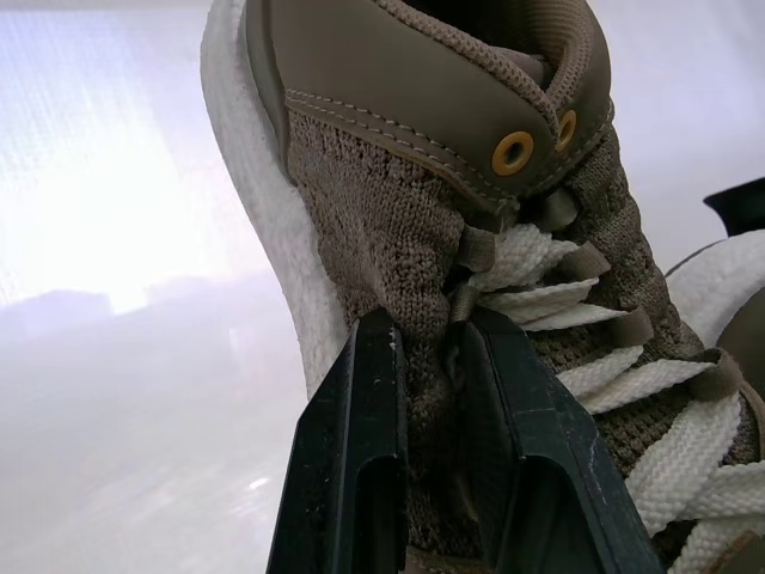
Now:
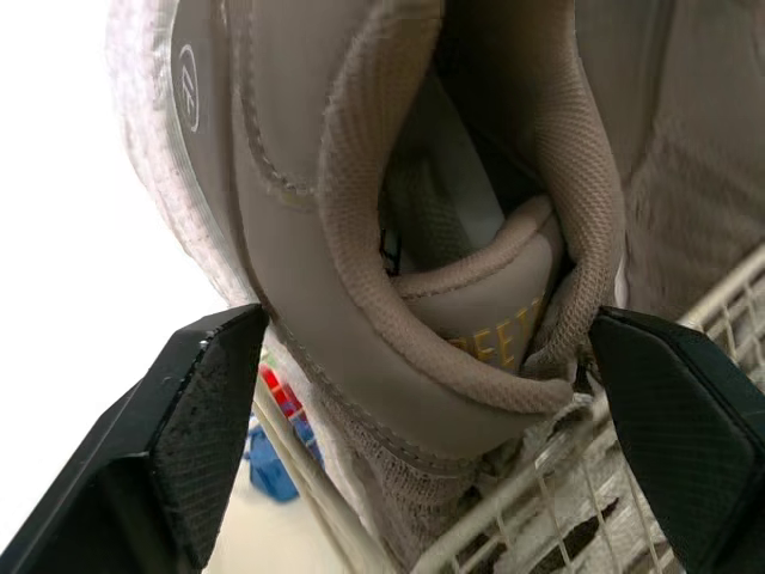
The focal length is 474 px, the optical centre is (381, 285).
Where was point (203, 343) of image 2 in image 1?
on the gripper
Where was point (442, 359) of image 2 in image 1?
moved
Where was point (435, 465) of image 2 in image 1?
on the gripper
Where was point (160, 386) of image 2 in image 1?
on the gripper
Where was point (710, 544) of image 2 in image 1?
on the gripper
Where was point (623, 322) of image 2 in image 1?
on the gripper
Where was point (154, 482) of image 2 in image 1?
on the gripper
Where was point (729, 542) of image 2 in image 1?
on the gripper
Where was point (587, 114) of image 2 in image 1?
moved
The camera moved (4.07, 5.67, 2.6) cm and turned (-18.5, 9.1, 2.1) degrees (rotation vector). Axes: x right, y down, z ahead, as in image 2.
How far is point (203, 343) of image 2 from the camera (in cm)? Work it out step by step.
In image 1: it moves with the camera, so can't triangulate
Estimated depth ~ 7.3 cm
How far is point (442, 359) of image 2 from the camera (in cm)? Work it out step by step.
In image 1: it moved, so can't triangulate
Estimated depth ~ 7.2 cm
